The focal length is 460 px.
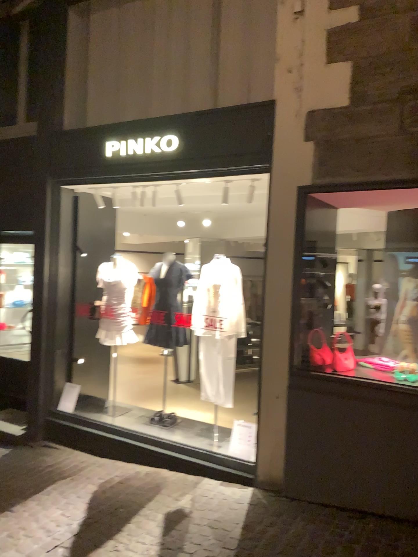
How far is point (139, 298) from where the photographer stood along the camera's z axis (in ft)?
15.7

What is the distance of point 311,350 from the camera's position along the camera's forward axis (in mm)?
3668

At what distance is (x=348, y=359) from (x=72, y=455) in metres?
2.81

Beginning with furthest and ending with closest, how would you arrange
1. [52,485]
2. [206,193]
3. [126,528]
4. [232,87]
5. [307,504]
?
[206,193]
[232,87]
[52,485]
[307,504]
[126,528]

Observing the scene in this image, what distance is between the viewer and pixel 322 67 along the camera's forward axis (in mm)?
3473

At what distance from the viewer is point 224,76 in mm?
4262

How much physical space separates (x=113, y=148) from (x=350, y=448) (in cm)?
329

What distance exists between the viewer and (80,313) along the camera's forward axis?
16.1 ft

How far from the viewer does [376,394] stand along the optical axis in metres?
3.24

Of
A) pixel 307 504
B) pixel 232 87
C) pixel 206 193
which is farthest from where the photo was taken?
pixel 206 193

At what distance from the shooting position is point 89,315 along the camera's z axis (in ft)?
16.3

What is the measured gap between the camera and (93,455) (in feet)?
14.8

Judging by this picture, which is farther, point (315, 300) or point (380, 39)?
point (315, 300)

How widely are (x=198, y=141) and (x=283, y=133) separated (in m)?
0.77

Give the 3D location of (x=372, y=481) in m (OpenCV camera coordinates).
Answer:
(1.13, 1.44, 3.20)

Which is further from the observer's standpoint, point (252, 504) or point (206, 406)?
point (206, 406)

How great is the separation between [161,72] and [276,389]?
127 inches

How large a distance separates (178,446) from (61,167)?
9.84ft

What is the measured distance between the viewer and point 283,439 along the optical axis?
3.59 meters

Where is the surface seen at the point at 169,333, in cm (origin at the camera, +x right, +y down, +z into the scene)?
(-39, 61, 468)

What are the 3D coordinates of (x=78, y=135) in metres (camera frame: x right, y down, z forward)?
(-1.31, -1.39, 4.69)

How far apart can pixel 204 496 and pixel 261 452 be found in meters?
0.55

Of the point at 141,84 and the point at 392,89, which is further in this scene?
the point at 141,84
